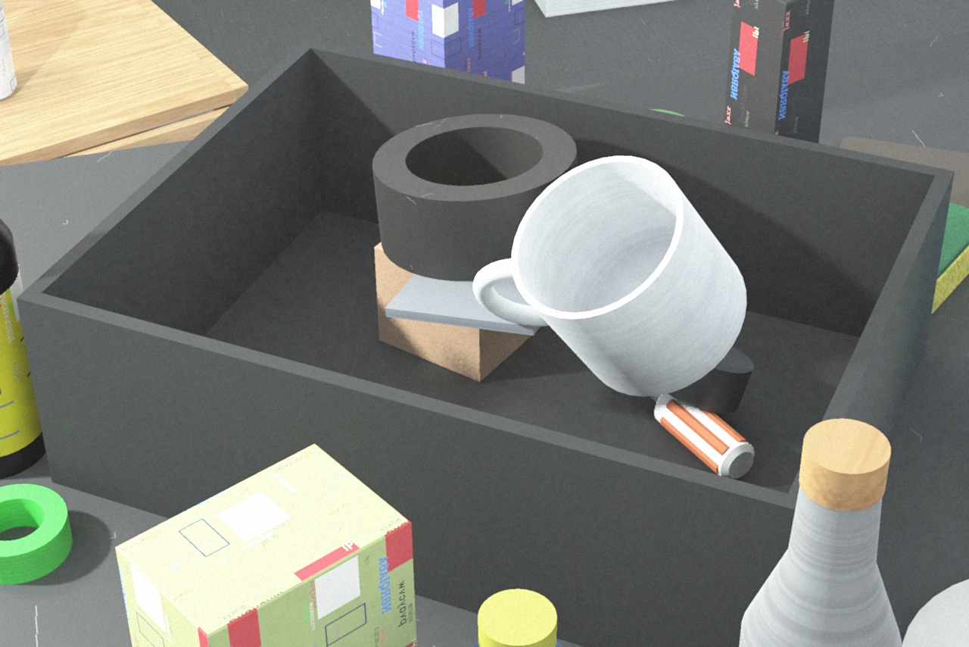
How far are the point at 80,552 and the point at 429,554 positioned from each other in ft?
0.608

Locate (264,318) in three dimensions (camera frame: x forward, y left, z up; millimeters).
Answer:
(1094, 131, 3)

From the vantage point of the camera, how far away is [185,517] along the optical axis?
718 millimetres

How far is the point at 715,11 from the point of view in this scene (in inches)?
125.54

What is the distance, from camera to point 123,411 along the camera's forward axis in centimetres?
92.4

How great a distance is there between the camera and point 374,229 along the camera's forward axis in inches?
46.15

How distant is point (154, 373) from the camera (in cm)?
89.9

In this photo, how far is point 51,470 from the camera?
3.199 ft

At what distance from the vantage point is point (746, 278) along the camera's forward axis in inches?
42.65

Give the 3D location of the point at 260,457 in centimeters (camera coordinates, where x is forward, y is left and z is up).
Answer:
(90.1, 11.0, -6.6)

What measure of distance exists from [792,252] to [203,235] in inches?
13.33

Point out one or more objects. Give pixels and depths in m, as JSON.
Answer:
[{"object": "mug", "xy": [610, 257], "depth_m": 0.942}]

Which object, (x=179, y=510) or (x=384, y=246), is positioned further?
(x=384, y=246)

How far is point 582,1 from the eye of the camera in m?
3.171

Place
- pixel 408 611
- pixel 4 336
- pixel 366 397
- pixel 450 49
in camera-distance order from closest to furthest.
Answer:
pixel 408 611, pixel 366 397, pixel 4 336, pixel 450 49

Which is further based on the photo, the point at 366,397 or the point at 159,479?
the point at 159,479

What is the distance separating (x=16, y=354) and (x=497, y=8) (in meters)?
0.391

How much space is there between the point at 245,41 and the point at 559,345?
2152mm
